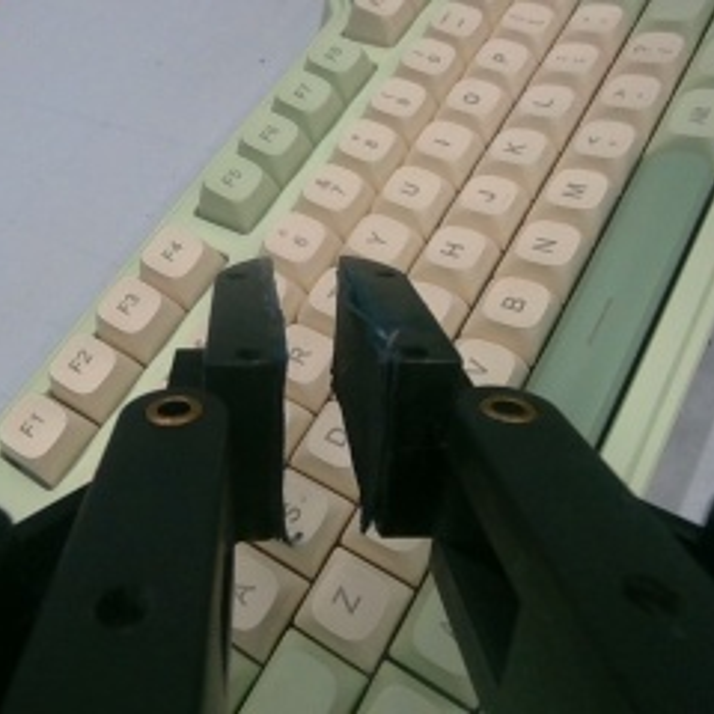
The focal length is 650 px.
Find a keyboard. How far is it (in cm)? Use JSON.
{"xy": [522, 147], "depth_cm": 17.1}
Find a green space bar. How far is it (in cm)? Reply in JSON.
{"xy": [593, 349], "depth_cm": 13.8}
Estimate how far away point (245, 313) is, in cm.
9.6
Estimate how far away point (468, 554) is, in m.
0.074
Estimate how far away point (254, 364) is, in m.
0.083
